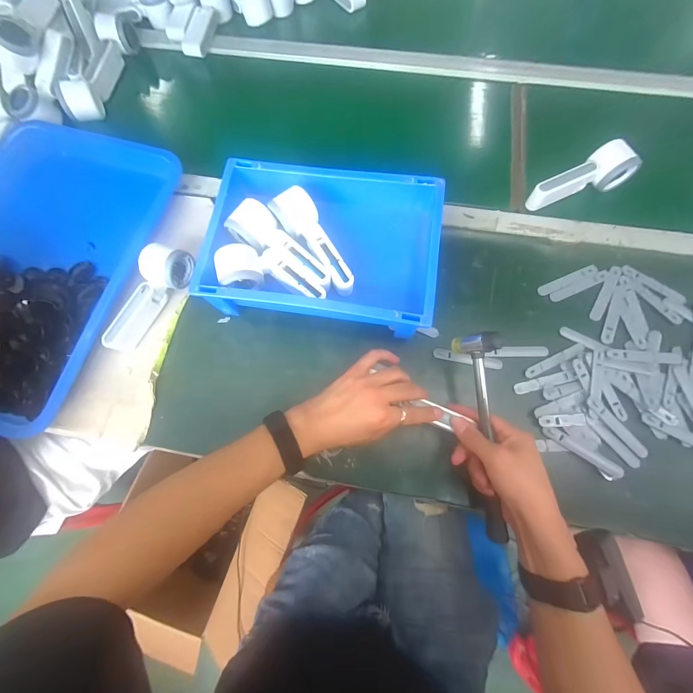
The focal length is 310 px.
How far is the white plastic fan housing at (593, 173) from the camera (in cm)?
48.9
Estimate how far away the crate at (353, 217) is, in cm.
44.1
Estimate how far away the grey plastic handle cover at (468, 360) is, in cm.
44.9
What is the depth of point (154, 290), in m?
0.433
